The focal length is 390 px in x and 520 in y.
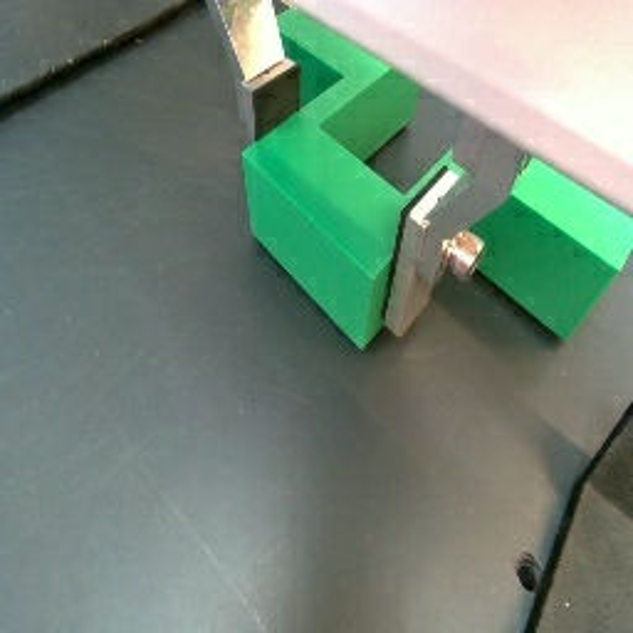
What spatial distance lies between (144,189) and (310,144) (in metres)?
0.080

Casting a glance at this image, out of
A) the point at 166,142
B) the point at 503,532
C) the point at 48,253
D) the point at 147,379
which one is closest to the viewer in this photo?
the point at 503,532

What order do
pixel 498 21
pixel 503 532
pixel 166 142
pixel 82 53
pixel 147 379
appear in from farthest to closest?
pixel 82 53 → pixel 166 142 → pixel 147 379 → pixel 503 532 → pixel 498 21

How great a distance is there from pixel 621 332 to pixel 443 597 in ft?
0.346

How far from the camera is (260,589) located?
106 mm

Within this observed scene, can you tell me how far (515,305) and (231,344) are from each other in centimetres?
11.0

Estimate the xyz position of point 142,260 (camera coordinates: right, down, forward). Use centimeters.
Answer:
(-6.8, -1.8, 15.7)

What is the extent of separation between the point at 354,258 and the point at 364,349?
28 millimetres

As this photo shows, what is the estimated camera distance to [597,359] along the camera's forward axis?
0.140 m

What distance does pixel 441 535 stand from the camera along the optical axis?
0.112 m

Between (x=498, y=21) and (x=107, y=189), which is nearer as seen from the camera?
(x=498, y=21)

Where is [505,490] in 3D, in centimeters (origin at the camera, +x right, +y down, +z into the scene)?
(6.1, 4.0, 11.8)

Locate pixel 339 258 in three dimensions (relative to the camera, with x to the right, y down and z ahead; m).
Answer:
(0.010, -0.015, 0.131)

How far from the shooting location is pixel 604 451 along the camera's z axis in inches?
4.36

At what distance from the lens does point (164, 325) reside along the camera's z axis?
0.143 metres

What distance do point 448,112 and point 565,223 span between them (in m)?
0.095

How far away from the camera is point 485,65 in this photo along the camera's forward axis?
6.4 cm

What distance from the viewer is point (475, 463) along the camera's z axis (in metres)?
0.122

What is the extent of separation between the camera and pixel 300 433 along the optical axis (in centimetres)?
12.6

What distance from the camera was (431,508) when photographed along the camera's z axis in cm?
11.6

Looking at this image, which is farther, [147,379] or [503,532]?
[147,379]

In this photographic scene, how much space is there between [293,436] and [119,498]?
0.177ft

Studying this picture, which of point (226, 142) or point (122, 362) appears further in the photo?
point (226, 142)
